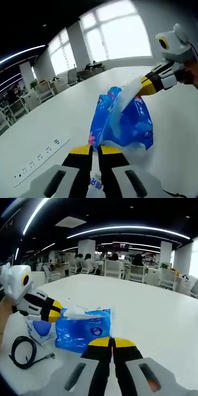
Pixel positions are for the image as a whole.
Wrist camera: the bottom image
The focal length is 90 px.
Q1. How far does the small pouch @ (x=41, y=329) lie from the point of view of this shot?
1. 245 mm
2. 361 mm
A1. 1

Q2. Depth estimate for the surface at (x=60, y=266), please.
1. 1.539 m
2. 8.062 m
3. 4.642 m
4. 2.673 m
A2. 3

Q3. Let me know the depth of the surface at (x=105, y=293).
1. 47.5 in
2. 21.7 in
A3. 2

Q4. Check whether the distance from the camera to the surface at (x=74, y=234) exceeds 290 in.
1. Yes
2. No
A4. 2

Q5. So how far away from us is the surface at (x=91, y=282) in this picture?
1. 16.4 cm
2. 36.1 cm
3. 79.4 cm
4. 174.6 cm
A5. 3

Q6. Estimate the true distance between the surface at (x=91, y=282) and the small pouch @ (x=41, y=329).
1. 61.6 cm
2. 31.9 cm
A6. 1

